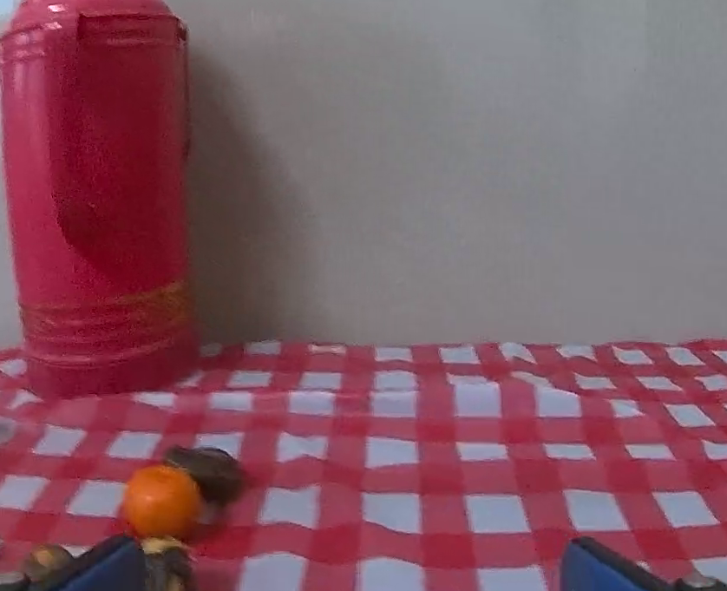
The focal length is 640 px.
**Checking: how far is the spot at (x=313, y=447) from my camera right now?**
38.8 cm or so.

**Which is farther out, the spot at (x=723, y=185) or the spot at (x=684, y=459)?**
I'd go with the spot at (x=723, y=185).

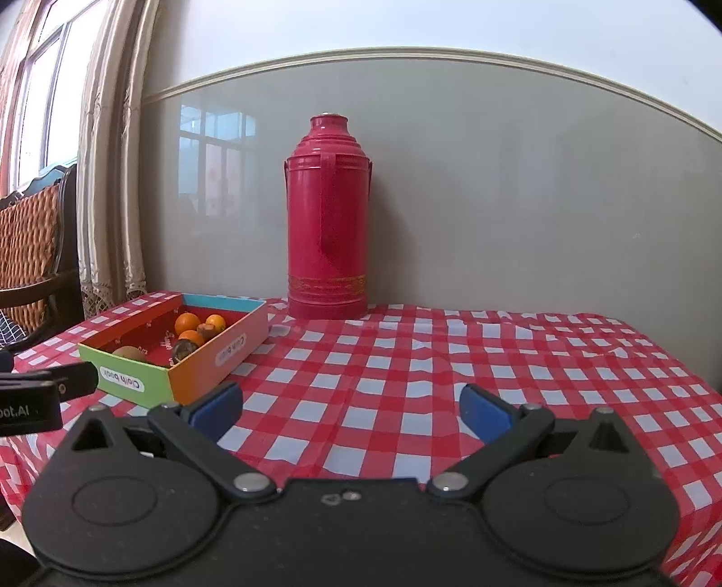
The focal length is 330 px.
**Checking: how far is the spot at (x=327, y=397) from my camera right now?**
35.7 cm or so.

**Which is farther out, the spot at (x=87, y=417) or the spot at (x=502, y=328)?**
I'd go with the spot at (x=502, y=328).

